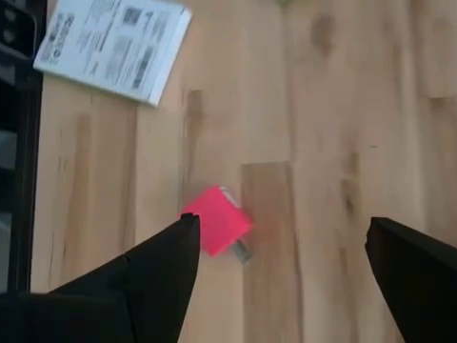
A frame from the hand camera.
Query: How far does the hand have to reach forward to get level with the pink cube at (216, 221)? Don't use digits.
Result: Eight centimetres
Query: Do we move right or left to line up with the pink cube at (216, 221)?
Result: Left
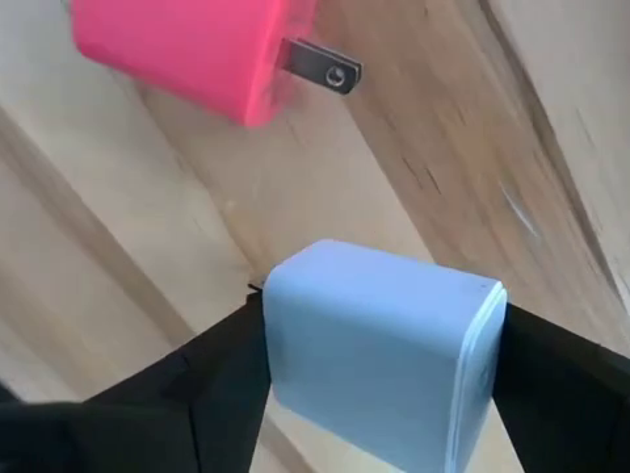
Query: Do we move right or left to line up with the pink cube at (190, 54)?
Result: Left
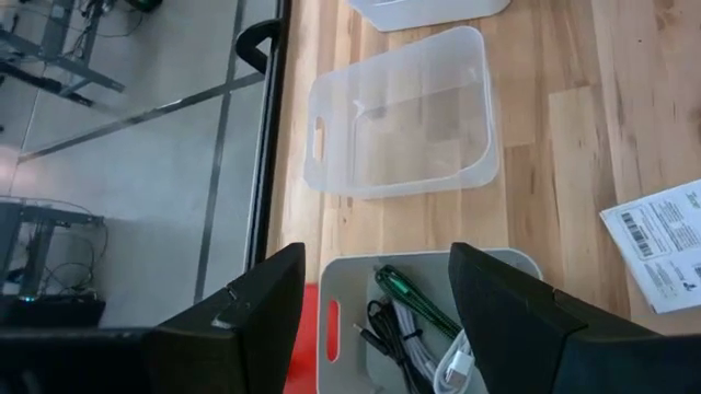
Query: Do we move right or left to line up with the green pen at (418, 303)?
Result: Right
